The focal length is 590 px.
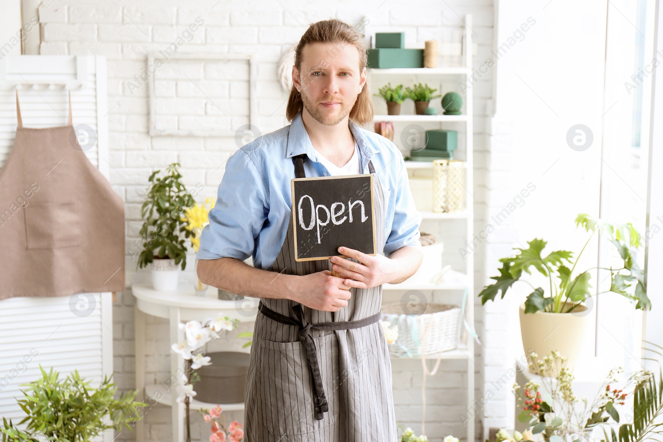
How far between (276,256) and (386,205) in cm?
32

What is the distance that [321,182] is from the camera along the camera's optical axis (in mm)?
1317

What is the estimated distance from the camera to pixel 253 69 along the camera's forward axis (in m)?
2.98

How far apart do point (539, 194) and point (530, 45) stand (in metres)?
0.73

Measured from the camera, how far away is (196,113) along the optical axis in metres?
3.02

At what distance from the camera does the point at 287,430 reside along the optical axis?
55.6 inches

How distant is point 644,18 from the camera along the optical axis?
2477 millimetres

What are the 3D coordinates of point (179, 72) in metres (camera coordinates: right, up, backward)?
(-0.77, 0.76, -2.98)

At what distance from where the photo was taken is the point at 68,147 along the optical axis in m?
2.63

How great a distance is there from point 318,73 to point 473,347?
76.0 inches

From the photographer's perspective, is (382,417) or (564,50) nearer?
(382,417)

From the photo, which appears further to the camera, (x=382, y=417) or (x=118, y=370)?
(x=118, y=370)

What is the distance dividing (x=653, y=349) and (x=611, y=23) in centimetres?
162

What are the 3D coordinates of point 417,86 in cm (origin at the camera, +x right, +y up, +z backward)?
(43, 67, -294)

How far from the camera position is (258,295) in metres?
1.41

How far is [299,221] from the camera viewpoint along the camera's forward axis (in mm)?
1304

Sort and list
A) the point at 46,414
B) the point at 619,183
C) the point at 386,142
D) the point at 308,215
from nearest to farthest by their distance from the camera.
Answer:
the point at 308,215, the point at 386,142, the point at 46,414, the point at 619,183

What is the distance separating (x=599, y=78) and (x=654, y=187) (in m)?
1.14

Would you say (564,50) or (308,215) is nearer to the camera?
(308,215)

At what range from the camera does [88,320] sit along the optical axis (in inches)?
107

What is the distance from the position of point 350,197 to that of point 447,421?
227 cm

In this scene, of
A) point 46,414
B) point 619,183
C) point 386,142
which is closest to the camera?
point 386,142

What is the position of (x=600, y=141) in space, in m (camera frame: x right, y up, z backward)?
(1.33, 0.39, -2.90)
